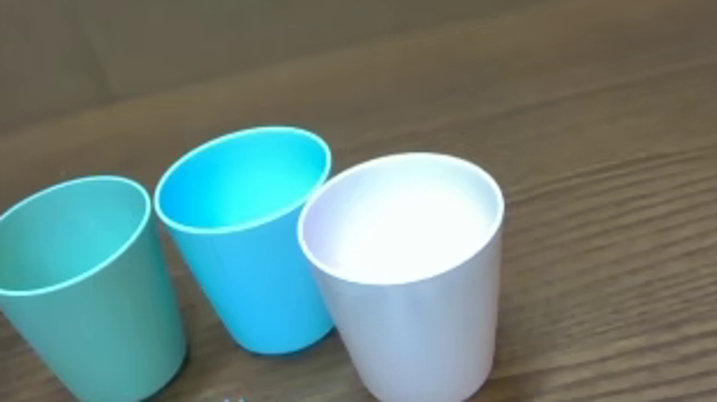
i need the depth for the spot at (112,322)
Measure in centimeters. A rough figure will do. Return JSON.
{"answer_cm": 30}

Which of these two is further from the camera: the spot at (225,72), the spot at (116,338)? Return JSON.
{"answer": "spot at (225,72)"}

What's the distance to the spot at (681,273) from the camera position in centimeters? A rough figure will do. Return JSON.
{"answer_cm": 34}

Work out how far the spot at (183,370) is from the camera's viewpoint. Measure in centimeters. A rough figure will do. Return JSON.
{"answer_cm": 35}

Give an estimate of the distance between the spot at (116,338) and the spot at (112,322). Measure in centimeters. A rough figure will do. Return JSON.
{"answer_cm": 1}

